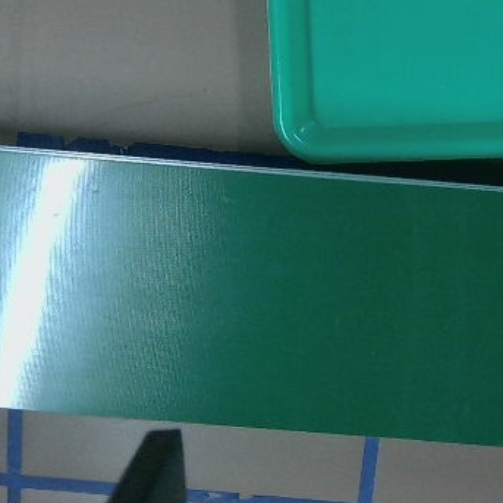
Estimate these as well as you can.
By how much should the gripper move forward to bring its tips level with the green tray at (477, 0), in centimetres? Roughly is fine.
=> 28 cm along the approach axis.
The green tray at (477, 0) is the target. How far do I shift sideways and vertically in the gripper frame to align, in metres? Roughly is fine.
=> It's 0.07 m to the right and 0.15 m up.
